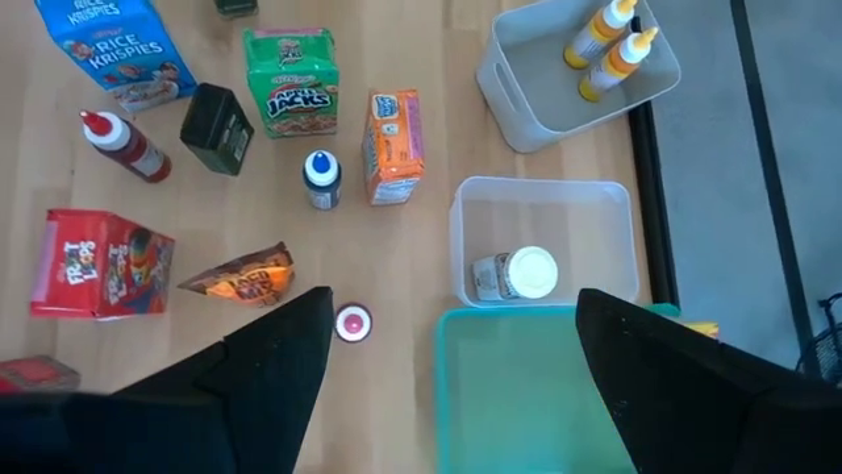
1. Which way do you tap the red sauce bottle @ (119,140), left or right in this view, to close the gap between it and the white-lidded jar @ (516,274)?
right
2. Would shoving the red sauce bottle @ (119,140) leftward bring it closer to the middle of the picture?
no
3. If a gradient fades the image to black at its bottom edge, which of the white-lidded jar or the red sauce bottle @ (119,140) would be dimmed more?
the white-lidded jar
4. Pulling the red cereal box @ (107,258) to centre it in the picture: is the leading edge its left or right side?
right
